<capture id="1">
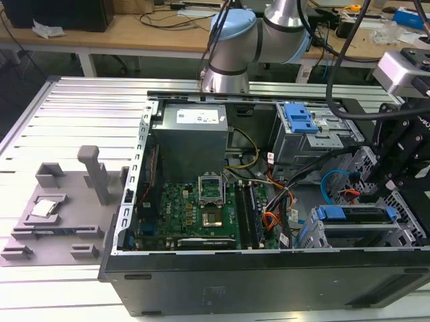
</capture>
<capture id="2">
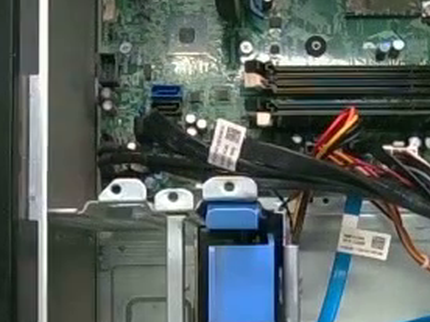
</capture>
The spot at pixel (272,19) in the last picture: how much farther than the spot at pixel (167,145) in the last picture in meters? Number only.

0.061

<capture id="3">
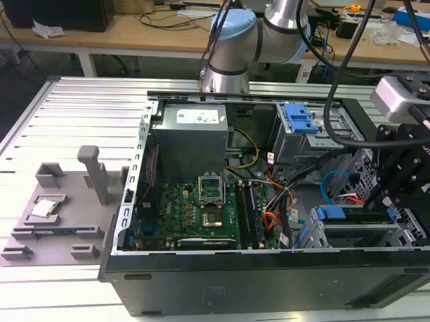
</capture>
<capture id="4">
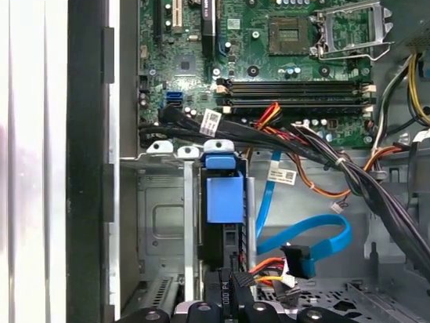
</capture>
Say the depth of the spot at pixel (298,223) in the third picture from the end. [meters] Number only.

0.290

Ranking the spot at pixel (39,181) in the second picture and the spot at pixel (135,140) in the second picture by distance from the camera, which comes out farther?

spot at pixel (135,140) in the second picture

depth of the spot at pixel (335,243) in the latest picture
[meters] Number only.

0.163

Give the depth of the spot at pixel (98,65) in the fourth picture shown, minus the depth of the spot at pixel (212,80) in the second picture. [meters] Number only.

-0.186

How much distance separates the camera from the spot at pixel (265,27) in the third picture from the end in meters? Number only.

0.356

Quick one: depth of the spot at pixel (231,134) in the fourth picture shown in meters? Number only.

0.255

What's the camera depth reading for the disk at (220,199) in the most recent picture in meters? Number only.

0.182

